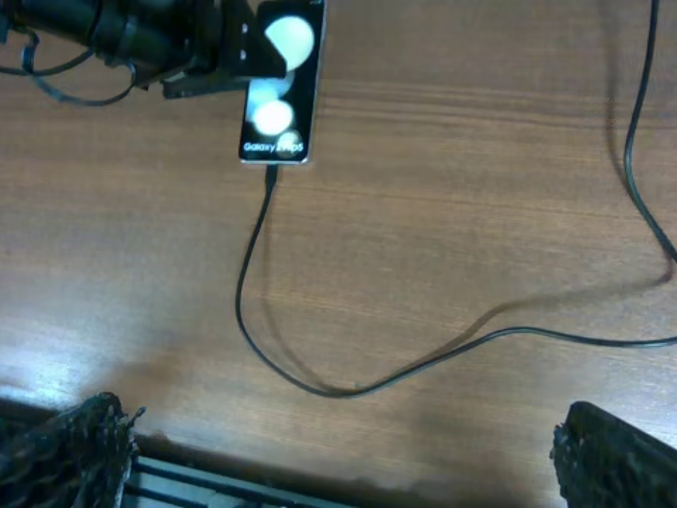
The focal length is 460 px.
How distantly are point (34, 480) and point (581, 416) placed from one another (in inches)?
3.73

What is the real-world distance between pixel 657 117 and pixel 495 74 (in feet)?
0.437

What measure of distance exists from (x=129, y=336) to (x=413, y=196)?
305 millimetres

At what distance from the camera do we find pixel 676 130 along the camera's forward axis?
0.353 metres

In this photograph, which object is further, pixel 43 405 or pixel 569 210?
pixel 43 405

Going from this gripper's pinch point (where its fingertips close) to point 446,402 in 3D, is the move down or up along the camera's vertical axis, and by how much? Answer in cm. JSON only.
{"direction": "down", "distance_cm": 8.6}

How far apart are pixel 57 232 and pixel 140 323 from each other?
0.480 ft

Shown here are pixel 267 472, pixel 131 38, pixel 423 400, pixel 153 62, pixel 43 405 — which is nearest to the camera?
pixel 131 38

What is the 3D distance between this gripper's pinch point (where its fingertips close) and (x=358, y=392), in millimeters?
304

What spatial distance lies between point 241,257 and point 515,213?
247 millimetres

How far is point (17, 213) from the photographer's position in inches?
20.00

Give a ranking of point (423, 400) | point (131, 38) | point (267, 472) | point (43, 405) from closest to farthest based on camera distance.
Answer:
point (131, 38)
point (423, 400)
point (267, 472)
point (43, 405)

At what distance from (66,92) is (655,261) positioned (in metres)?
0.605

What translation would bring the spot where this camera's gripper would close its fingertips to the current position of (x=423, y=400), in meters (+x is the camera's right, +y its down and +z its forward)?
(0.068, 0.085, 0.279)

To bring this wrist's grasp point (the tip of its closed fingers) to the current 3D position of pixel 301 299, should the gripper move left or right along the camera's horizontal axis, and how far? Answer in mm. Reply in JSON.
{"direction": "left", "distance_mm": 35}

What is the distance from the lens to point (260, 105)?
17.44 inches

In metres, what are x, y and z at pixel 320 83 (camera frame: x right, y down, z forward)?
(-0.017, -0.163, 0.437)

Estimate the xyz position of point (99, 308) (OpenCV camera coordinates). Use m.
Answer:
(-0.241, 0.055, 0.464)

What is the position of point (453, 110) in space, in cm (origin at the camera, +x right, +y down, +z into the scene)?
(10.1, -12.6, 40.0)

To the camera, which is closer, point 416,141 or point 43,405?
point 416,141

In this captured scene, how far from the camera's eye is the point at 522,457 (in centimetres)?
34.9

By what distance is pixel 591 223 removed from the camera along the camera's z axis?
359 mm

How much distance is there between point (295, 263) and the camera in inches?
16.46

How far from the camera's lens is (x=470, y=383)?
36.6 cm

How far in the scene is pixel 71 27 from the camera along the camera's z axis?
298 millimetres

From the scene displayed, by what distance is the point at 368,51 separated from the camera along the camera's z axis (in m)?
0.429
